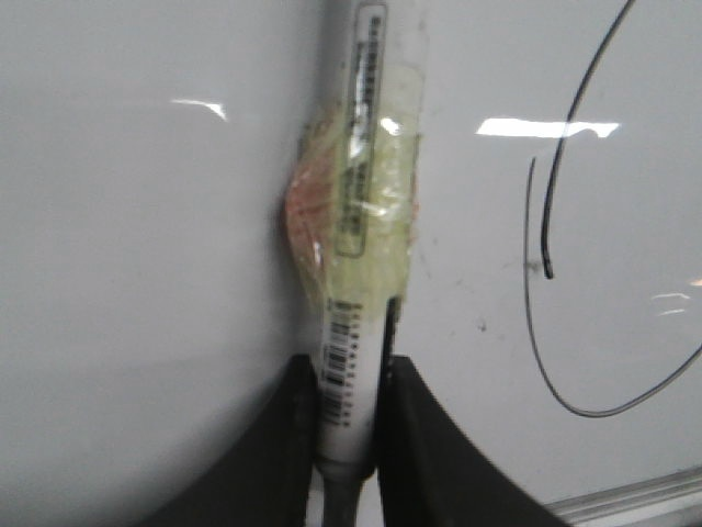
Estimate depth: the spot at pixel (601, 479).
I'd say 16.8 centimetres.
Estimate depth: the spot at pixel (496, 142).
I'd say 13.6 centimetres.
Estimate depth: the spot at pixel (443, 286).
I'd say 13.9 centimetres.
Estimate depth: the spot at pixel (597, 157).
I'd say 14.6 centimetres.
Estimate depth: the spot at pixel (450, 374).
I'd say 14.5 centimetres.
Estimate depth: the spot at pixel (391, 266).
I'd say 9.8 centimetres.
